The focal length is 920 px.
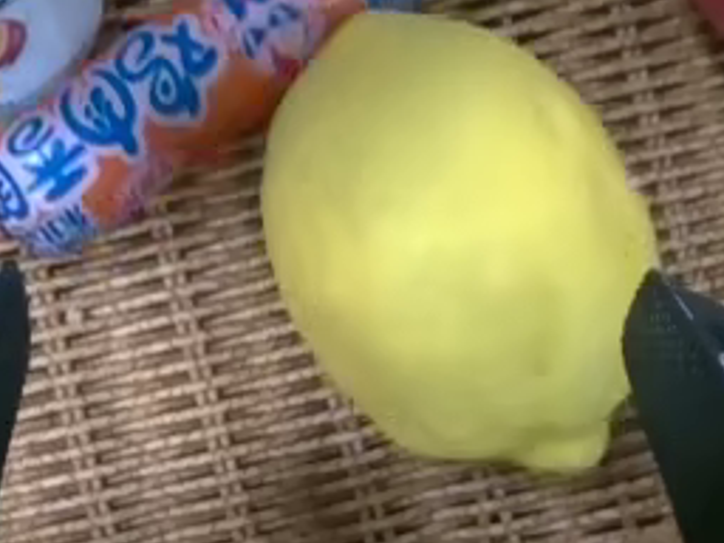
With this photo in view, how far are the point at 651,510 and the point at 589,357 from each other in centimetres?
6.3

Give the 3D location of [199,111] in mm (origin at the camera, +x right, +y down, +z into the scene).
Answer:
(-32, -31, 179)

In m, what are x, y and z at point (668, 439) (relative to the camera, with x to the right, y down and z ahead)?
(0.038, 0.021, 0.117)

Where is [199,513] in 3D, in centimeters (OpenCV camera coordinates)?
(-3.6, 5.3, 19.6)

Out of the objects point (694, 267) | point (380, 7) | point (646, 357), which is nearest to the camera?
point (646, 357)

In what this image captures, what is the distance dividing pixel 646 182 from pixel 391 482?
0.089 meters

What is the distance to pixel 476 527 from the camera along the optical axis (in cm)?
20.4

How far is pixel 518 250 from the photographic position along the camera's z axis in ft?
0.513

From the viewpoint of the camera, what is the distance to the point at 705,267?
0.218 metres

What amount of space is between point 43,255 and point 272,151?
52 millimetres

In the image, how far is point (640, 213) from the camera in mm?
179

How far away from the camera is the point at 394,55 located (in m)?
0.171

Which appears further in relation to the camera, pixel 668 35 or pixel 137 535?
pixel 668 35

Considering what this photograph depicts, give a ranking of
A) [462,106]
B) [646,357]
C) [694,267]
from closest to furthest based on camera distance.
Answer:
[646,357], [462,106], [694,267]

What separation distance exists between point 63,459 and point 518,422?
0.098 m

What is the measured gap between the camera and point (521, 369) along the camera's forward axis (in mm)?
161

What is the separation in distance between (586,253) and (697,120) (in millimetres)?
78

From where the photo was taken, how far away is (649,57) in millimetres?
223

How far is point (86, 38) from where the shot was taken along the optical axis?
18.4cm

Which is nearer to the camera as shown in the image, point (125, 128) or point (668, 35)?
point (125, 128)

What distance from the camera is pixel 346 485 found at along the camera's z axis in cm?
20.1

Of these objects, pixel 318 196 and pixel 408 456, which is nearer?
pixel 318 196

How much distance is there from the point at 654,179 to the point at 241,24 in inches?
3.99
